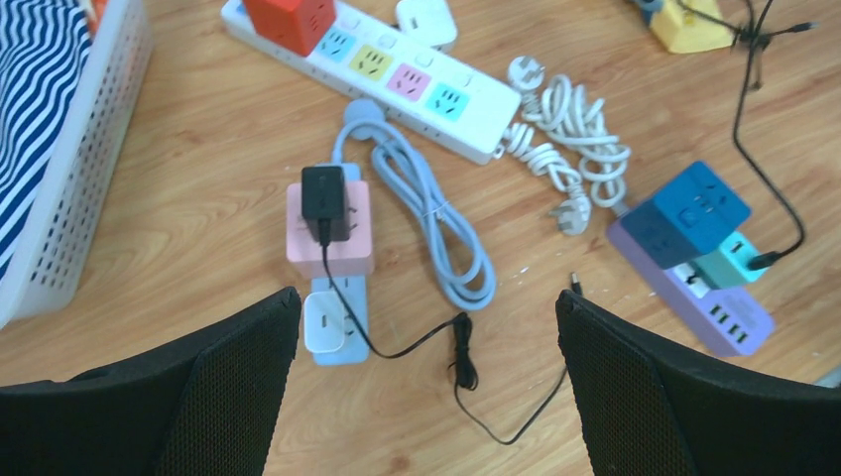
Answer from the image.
[request] Please say which is farther from the gripper's fingertips: the purple strip at pixel (x=694, y=292) or the pink socket cube at pixel (x=349, y=259).
[reply] The purple strip
[request] Answer with one object name: which is farther from the gripper's fingertips, the dark blue cube at pixel (x=687, y=212) or the red cube at pixel (x=290, y=20)?
[reply] The red cube
[request] which way from the gripper is the loose black lead in the image, left or right?
[reply] Right
